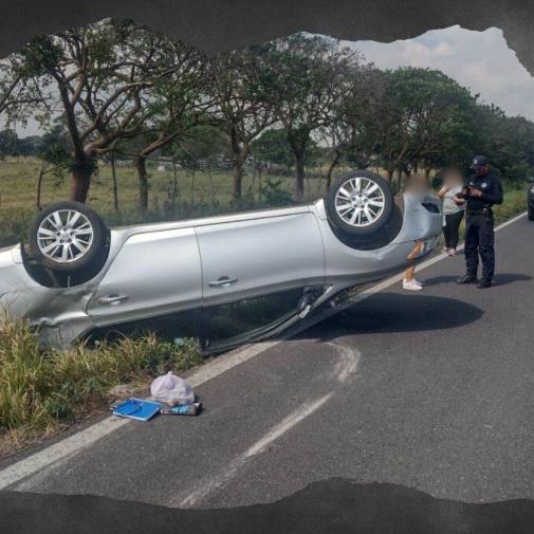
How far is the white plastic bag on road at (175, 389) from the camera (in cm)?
482.0
